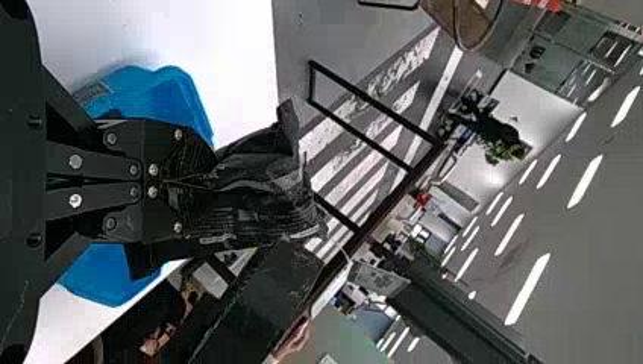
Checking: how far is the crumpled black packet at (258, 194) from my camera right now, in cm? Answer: About 17.7 centimetres
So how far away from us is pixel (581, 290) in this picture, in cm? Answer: About 343.2 centimetres
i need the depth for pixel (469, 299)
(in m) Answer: About 1.815 metres
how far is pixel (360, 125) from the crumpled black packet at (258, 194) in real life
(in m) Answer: About 3.250 metres
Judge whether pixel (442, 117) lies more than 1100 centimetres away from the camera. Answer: No
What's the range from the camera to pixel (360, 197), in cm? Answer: About 536.8 centimetres
